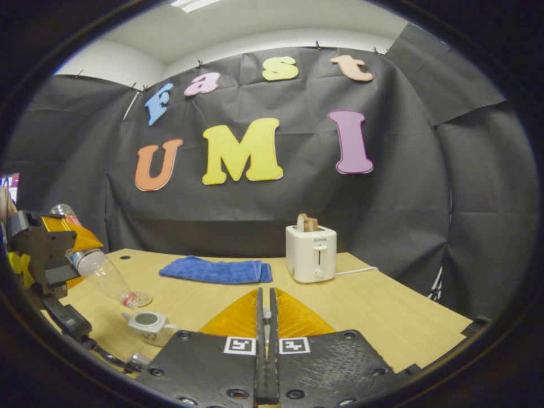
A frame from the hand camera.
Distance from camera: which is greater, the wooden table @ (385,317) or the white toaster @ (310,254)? the white toaster
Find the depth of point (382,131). 0.618 m
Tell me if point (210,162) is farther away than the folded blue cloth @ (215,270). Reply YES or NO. YES
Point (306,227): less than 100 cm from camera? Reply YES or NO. YES
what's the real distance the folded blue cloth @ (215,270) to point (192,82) 1.291 m
